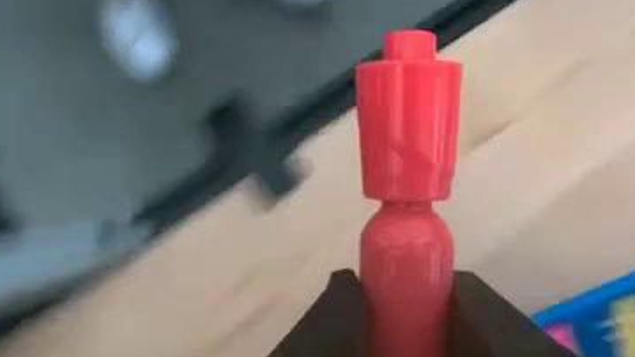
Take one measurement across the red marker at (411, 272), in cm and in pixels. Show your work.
Real size ≈ 1.5 cm
Edge pixels: (361, 272), (452, 273)
Apparent size = sqrt((452 - 361)^2 + (273 - 272)^2) = 91 px
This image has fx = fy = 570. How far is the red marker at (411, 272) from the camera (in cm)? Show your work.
Distance from the camera = focal length * real size / apparent size = 570 * 1.5 / 91 = 9.4 cm
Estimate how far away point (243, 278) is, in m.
0.280
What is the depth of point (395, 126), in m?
0.092
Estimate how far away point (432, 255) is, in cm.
9.3
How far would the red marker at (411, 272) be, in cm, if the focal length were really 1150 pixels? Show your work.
Distance from the camera = focal length * real size / apparent size = 1150 * 1.5 / 91 = 19.0 cm
